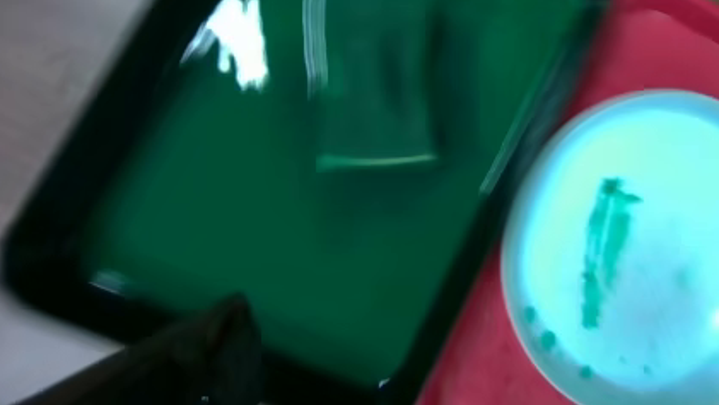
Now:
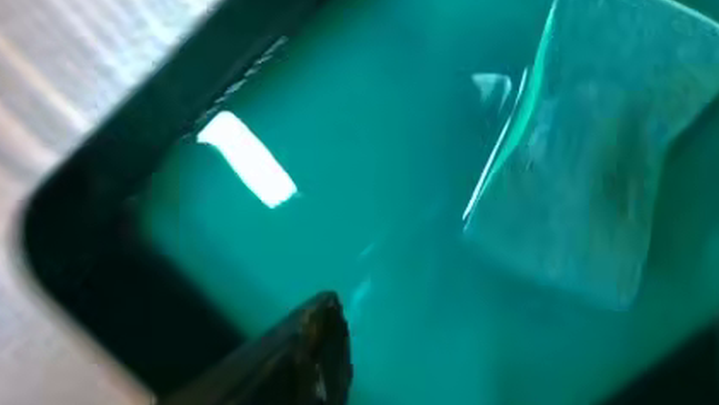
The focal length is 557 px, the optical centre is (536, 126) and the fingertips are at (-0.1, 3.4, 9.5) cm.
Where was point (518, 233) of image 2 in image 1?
[351, 141]
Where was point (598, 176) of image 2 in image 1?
[381, 87]
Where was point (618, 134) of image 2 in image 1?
[381, 58]
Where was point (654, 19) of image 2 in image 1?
out of view
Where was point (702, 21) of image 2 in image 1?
out of view
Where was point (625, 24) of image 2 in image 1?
[356, 2]
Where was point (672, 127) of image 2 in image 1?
[410, 46]
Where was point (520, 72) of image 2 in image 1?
[314, 66]
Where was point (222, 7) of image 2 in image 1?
[99, 96]
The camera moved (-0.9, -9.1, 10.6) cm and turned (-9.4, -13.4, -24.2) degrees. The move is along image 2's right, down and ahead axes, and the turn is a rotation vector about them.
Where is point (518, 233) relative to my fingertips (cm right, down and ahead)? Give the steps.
In image 1: (351, 141)
Lens distortion: small
Corrected for the turn = (351, 141) rotated by (9.4, 13.4, 24.2) degrees = (511, 4)
Parallax in y = 4 - 233 = -229 px
Pixels from centre = 4 - 126 = -122 px
Depth = (focal length · move down - pixels from centre · move ahead) / parallax = (557 · (-9.1) - (-122) · 10.6) / (-229) = (-5068.7 - (-1293.2)) / (-229) = -3775.5 / (-229) = 16.5 cm
Right of the camera = (x - centre x) · depth / focal length = (518 - 536) · 16.5 / 557 = -0.5 cm
Down from the camera = (y - centre y) · depth / focal length = (233 - 126) · 16.5 / 557 = 3.2 cm
From the fingertips = (right, down, depth) - fingertips = (-0.5, 3.2, 16.5) - (-0.1, 3.4, 9.5) = (-0.4, -0.2, 7.0) cm
Would closing now pinch that exact spot? no
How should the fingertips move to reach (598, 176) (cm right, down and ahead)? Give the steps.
In image 1: (381, 87)
Lens distortion: small
Corrected for the turn = (381, 87) rotated by (9.4, 13.4, 24.2) degrees = (557, -35)
Parallax in y = -35 - 176 = -211 px
Pixels from centre = -35 - 126 = -161 px
Depth = (focal length · move down - pixels from centre · move ahead) / parallax = (557 · (-9.1) - (-161) · 10.6) / (-211) = (-5068.7 - (-1706.6)) / (-211) = -3362.1 / (-211) = 15.9 cm
Right of the camera = (x - centre x) · depth / focal length = (598 - 536) · 15.9 / 557 = 1.8 cm
Down from the camera = (y - centre y) · depth / focal length = (176 - 126) · 15.9 / 557 = 1.4 cm
From the fingertips = (right, down, depth) - fingertips = (1.8, 1.4, 15.9) - (-0.1, 3.4, 9.5) = (1.9, -2.0, 6.4) cm
Would closing now pinch that exact spot? no
